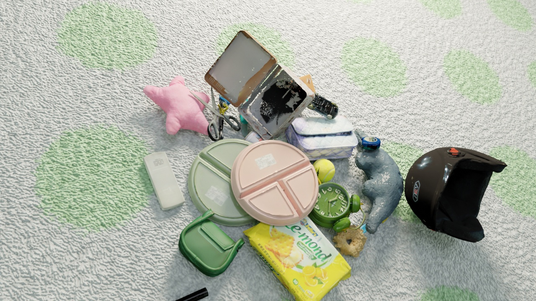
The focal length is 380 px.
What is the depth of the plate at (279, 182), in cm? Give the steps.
Edge pixels: (230, 182), (318, 182)
Actual span ≈ 21.6 cm
Apparent span = 318 - 230 = 88 px
Distance from the camera = focal length × actual span / apparent span = 380 × 21.6 / 88 = 93.3 cm
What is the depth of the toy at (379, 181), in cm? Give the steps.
Edge pixels: (356, 129), (373, 233)
Actual span ≈ 29.7 cm
Apparent span = √((373 - 356)² + (233 - 129)²) = 105 px
Distance from the camera = focal length × actual span / apparent span = 380 × 29.7 / 105 = 107.5 cm
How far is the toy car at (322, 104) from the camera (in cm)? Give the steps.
Edge pixels: (312, 100), (337, 114)
Actual span ≈ 8.2 cm
Apparent span = √((337 - 312)² + (114 - 100)²) = 29 px
Distance from the camera = focal length × actual span / apparent span = 380 × 8.2 / 29 = 107.4 cm
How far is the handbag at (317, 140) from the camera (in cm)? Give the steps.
Edge pixels: (287, 140), (356, 137)
Actual span ≈ 20.0 cm
Apparent span = √((356 - 287)² + (140 - 137)²) = 69 px
Distance from the camera = focal length × actual span / apparent span = 380 × 20.0 / 69 = 110.1 cm
